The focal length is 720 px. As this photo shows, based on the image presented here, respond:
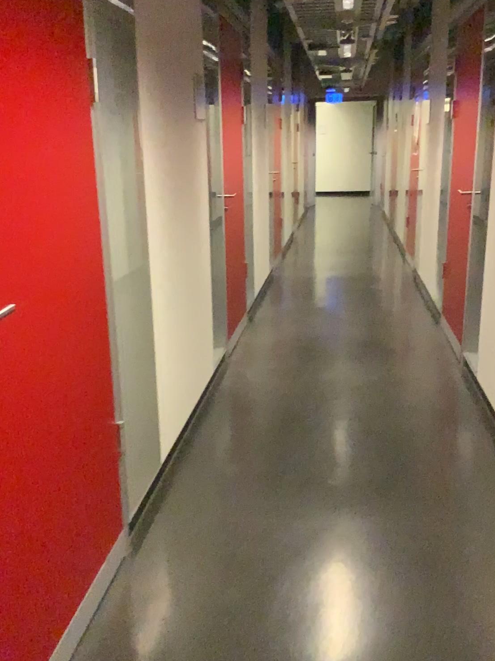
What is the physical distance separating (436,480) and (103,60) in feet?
6.76

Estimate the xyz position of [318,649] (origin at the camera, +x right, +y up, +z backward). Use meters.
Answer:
(0.20, -0.90, -2.01)

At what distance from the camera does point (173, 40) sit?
3.11 metres

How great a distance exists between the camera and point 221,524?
2.70 meters

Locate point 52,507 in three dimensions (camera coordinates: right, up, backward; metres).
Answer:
(-0.51, -0.47, -1.89)

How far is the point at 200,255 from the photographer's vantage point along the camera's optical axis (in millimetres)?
4094

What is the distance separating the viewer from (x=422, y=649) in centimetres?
200

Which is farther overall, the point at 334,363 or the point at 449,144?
the point at 449,144

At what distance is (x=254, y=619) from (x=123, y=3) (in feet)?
6.60

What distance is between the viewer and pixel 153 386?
114 inches

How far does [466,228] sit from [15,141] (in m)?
3.21

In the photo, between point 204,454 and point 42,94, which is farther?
point 204,454

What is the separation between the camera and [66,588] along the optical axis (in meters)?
2.00

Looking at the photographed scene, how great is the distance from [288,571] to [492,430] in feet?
4.94

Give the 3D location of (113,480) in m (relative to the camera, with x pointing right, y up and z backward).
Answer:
(-0.45, -0.50, -2.40)

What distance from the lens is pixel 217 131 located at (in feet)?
14.4

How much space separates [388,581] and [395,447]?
107 centimetres

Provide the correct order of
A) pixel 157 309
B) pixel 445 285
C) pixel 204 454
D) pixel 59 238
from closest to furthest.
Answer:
pixel 59 238 < pixel 157 309 < pixel 204 454 < pixel 445 285

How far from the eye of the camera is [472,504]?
9.15 feet

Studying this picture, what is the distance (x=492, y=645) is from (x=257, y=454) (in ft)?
4.89

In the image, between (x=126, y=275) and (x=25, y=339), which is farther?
(x=126, y=275)

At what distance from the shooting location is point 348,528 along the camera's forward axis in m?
2.65

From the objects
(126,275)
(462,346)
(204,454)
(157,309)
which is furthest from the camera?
(462,346)
